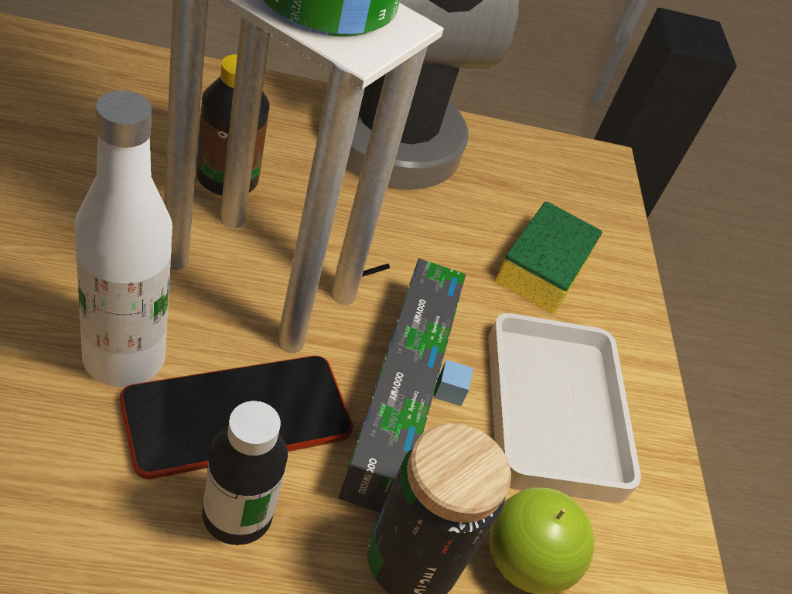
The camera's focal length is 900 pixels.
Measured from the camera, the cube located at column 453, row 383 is 0.70 m away.
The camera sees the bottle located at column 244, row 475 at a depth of 0.54 m.
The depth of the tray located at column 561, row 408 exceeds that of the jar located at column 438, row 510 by 0.22 m.
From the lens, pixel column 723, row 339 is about 2.05 m away.
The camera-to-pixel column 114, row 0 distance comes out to 2.41 m.
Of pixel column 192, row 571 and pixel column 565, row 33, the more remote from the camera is pixel column 565, row 33.
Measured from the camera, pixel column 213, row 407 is 0.65 m away.
